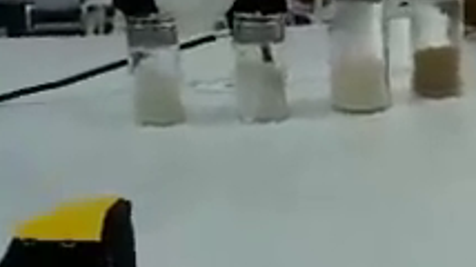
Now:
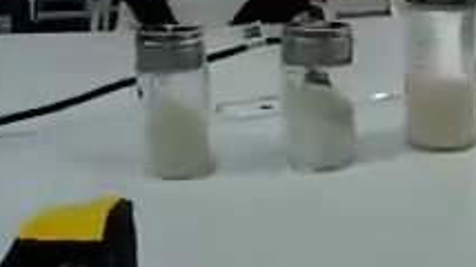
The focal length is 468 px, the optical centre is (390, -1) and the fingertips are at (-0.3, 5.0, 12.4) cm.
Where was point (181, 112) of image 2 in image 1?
[159, 76]
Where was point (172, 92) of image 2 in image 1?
[155, 64]
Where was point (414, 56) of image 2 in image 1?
[337, 40]
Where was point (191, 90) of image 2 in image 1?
[169, 61]
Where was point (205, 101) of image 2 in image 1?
[179, 75]
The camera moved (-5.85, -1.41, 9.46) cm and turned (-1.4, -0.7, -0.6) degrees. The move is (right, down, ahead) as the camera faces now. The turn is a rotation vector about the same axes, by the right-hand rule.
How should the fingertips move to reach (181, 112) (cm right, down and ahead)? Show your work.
Same point in image 1: (159, 76)
Lens distortion: significant, but it mostly cancels in the depth
With the camera's turn undone = (159, 76) rotated by (1.4, 0.7, 0.6) degrees = (166, 62)
Disparity in y = 62 − 112 = -50 px
Pixels from centre = 62 − (-1) = 63 px
Depth = (focal length × move down − pixels from centre × move ahead) ÷ disparity = (468 × (-1.41) − 63 × 9.46) ÷ (-50) = (-659.88 − 595.98) ÷ (-50) = -1255.86 ÷ (-50) = 25.1 cm
Right of the camera ≈ -12.4 cm
Down from the camera ≈ 6.7 cm
From the fingertips = (right, down, depth) − fingertips = (-12.4, 6.7, 25.1) − (-0.3, 5.0, 12.4) = (-12.1, 1.7, 12.7) cm
Between the fingers? no
